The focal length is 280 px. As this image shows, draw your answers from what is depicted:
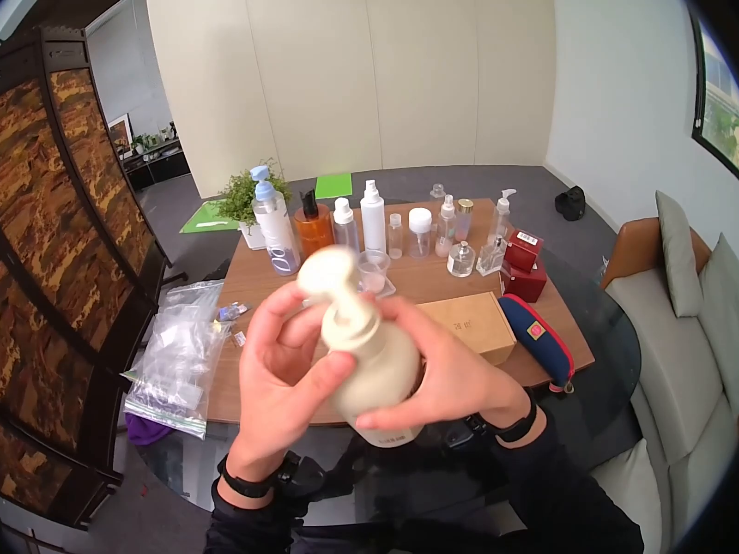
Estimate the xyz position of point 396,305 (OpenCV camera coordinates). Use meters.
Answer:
(0.019, 0.019, 0.194)

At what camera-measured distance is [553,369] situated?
1.260 feet

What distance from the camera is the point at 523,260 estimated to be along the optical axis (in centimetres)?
46.3

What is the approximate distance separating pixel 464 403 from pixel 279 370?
5.31 inches

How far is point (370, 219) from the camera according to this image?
0.546m

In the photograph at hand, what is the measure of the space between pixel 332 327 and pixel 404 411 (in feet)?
0.266

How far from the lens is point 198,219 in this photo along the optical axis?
1.960 m

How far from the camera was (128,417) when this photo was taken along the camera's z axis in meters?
0.331

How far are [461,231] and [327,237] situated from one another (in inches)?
12.09

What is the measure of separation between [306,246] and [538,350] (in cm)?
47.7

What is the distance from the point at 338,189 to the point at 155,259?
60.67 inches

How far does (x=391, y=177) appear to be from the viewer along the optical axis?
2.337m

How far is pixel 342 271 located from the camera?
0.436 feet

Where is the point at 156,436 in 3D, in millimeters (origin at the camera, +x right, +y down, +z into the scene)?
(-365, 291, 334)

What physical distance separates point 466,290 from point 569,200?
183.5 centimetres

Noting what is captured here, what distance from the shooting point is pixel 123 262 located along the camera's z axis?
3.373ft

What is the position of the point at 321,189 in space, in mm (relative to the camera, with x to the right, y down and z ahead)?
(-388, -721, 2246)

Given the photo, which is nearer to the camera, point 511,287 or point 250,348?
point 250,348

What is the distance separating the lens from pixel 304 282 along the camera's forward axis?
0.135 m
